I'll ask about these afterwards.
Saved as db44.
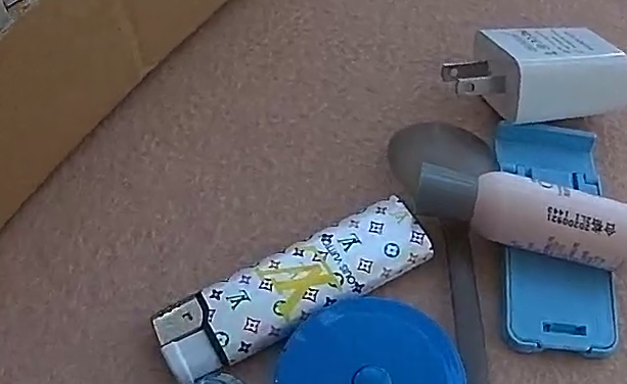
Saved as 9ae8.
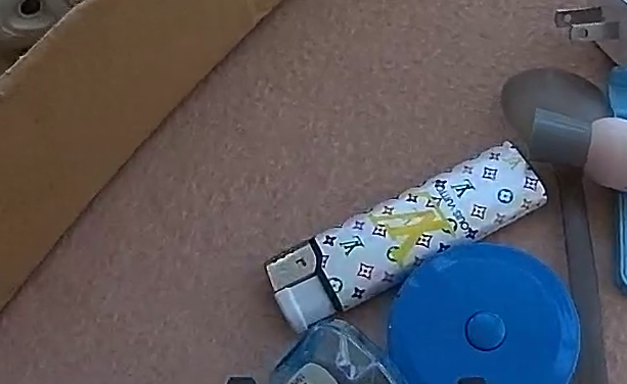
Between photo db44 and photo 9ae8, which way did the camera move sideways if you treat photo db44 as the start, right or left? left
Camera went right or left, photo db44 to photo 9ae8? left
